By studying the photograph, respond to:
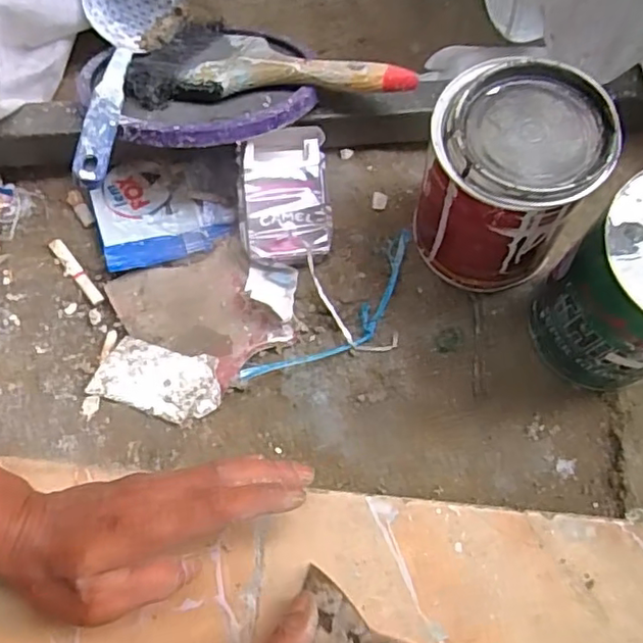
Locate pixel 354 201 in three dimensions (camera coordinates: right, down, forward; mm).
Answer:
(26, -93, 489)

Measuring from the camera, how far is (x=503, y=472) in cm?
43.1

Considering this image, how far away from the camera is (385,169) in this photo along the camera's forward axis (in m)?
0.506

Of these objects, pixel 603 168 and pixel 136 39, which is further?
pixel 136 39

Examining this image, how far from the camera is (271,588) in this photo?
0.388 metres

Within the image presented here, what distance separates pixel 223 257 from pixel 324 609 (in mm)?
254

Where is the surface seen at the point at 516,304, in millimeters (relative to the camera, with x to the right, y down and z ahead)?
(146, -13, 469)

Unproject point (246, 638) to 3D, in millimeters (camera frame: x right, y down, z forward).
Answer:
(-45, 191, 378)

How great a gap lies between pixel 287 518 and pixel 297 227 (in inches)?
8.12

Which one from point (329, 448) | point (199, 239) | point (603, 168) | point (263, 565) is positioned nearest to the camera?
point (603, 168)

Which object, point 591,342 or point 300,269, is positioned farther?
point 300,269

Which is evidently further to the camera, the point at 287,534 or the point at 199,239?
the point at 199,239

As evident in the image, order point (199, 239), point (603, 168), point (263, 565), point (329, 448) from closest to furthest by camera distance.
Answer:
point (603, 168)
point (263, 565)
point (329, 448)
point (199, 239)

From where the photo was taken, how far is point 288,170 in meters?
0.477

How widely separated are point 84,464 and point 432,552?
9.08 inches

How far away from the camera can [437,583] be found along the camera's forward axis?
39.2 centimetres

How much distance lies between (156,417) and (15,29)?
0.320m

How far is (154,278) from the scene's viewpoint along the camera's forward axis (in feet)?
1.544

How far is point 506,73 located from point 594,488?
0.276 meters

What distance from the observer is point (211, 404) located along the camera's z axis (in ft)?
1.428

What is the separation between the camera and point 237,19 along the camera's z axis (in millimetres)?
569

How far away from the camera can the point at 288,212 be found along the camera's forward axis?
0.468 metres

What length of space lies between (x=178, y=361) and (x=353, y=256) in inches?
5.92
